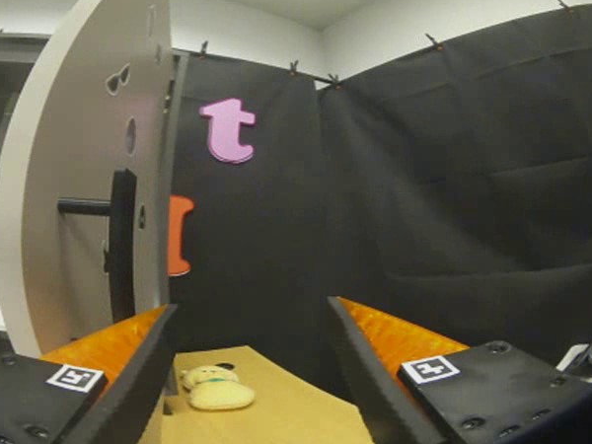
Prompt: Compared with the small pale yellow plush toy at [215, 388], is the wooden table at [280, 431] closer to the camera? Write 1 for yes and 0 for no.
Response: 1

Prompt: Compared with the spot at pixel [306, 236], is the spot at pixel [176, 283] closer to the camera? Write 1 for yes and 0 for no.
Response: 1

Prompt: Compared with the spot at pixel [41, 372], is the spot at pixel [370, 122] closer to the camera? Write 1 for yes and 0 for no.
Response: 0

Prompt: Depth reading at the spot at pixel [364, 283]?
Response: Approximately 1.185 m.

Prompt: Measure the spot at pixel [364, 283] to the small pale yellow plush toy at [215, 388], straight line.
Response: Approximately 0.706 m.

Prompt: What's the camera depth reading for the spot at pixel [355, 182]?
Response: Approximately 1.187 m.

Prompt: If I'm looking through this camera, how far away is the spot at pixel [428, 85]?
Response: Approximately 1.003 m.

